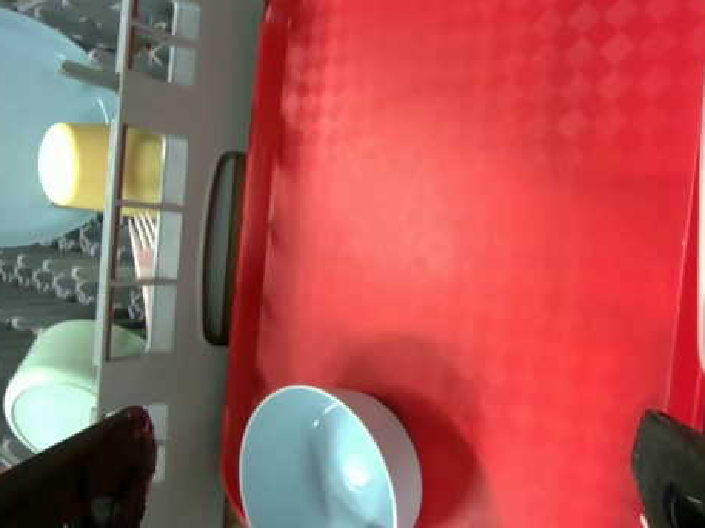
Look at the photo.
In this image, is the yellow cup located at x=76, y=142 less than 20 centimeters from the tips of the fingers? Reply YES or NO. NO.
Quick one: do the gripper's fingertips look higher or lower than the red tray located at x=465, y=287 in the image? Lower.
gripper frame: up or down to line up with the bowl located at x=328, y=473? Down.
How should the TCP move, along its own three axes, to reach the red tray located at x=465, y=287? 3.9 centimeters to the right, then 6.4 centimeters down, then 17.4 centimeters forward.
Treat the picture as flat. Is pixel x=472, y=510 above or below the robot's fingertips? Below.
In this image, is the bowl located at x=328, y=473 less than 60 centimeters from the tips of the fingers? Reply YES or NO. YES.
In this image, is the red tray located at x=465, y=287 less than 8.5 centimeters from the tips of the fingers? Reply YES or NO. NO.
